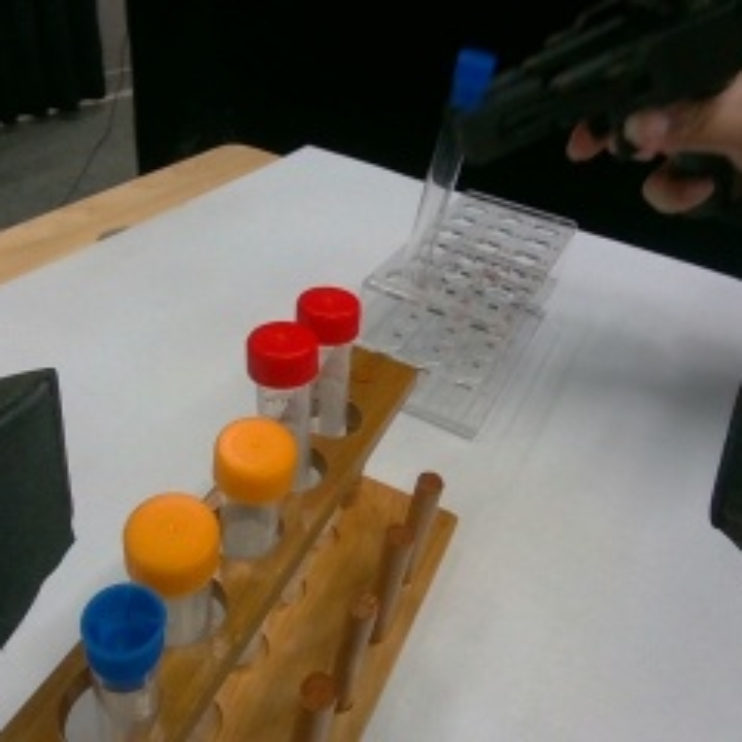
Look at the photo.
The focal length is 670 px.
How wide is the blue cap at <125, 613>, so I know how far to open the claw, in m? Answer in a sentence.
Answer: From the image, the width of the blue cap at <125, 613> is estimated at 0.015m.
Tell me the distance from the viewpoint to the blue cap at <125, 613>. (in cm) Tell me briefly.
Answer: The depth of the blue cap at <125, 613> is 13.5cm.
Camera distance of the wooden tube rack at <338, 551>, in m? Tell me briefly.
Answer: The depth of the wooden tube rack at <338, 551> is 0.282m.
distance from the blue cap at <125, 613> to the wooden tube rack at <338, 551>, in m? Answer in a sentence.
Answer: The 3D distance between the blue cap at <125, 613> and the wooden tube rack at <338, 551> comes to 0.155m.
